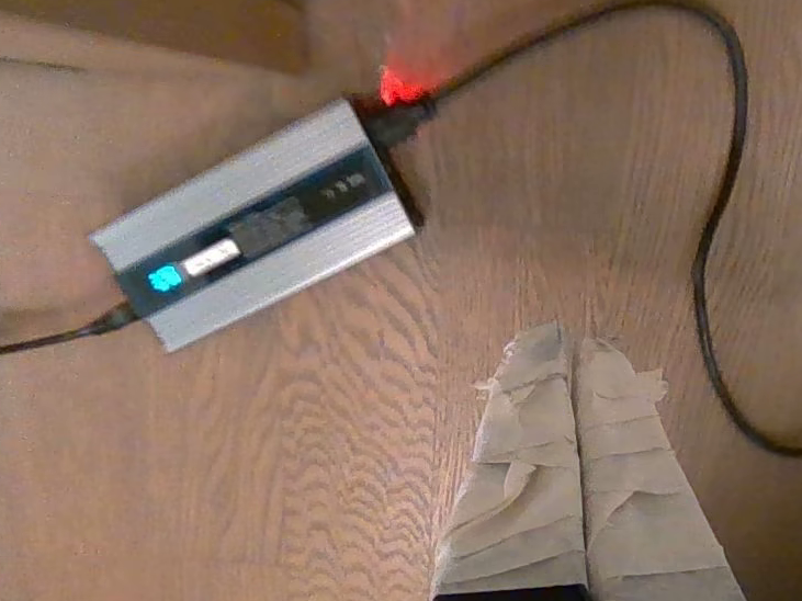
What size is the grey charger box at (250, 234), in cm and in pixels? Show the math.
Physical span ≈ 22.1 cm
Endpoints: (128, 301), (382, 163)
Span in the image = √((382 − 128)² + (301 − 163)²) = 289 px
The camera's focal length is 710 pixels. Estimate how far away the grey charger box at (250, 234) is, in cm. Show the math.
Depth = focal length × physical span / span in the image = 710 × 22.1 / 289 = 54.3 cm
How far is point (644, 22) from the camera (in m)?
0.520
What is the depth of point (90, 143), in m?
0.553
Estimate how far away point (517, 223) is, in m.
0.569
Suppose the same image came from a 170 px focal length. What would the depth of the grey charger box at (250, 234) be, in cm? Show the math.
Depth = focal length × physical span / span in the image = 170 × 22.1 / 289 = 13.0 cm
